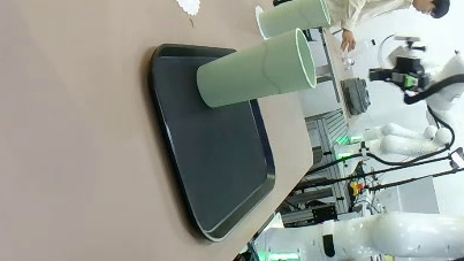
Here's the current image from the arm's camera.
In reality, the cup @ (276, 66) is 6.8 centimetres wide.
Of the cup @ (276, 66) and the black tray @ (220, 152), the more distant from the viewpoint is the black tray.
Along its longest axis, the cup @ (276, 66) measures 16.2 centimetres.
